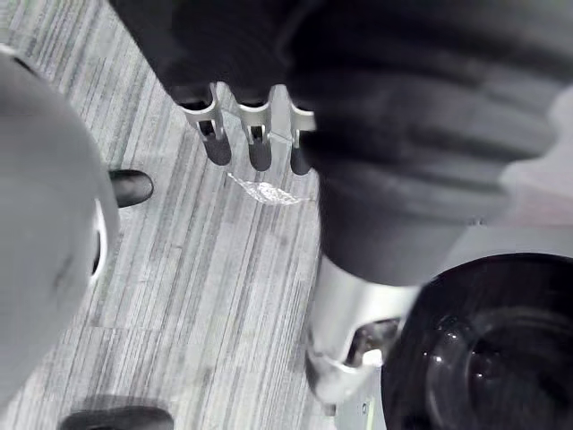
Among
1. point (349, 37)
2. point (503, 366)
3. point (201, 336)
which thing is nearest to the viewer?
point (349, 37)

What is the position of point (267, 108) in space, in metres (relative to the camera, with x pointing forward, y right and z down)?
(0.134, -0.012, -0.057)

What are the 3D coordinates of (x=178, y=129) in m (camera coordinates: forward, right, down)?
(0.560, -0.235, -0.193)

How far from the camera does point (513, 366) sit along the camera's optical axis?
44.9 centimetres

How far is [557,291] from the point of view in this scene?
0.369m

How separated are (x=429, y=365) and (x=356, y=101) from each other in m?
0.600

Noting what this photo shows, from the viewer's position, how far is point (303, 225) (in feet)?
2.297

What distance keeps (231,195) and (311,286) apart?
12.24 inches

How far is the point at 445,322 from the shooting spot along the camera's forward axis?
1.645ft

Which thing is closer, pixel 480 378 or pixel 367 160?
pixel 367 160

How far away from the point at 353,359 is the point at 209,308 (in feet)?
1.847

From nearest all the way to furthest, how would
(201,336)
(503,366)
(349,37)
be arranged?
(349,37)
(503,366)
(201,336)

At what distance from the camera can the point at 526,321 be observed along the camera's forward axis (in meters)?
0.426

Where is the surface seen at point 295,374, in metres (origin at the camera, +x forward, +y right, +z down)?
(0.688, 0.009, 0.387)

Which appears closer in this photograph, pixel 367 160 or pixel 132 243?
pixel 367 160

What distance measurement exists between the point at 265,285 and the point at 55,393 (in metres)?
0.425

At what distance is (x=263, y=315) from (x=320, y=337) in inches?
23.69

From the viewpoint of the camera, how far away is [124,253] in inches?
20.42

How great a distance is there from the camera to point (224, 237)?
60.4 cm

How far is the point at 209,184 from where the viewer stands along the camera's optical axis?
589 mm

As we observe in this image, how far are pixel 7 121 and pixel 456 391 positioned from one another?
68.1cm

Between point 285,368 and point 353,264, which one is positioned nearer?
point 353,264

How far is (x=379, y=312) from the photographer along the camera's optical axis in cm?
7.1
